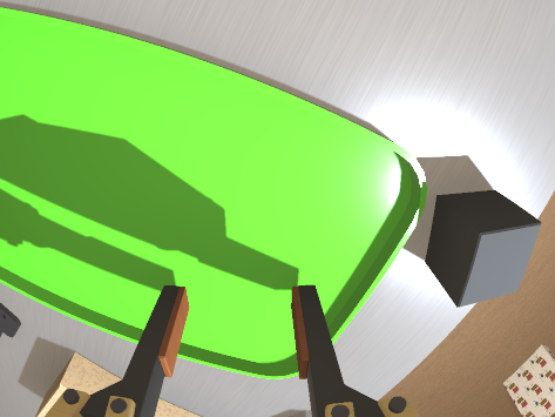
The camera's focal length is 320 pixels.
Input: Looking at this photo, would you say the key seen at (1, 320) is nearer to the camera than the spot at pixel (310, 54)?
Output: nope
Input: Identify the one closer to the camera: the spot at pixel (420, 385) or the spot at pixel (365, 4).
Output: spot at pixel (365, 4)
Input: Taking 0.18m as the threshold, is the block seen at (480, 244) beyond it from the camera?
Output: nope
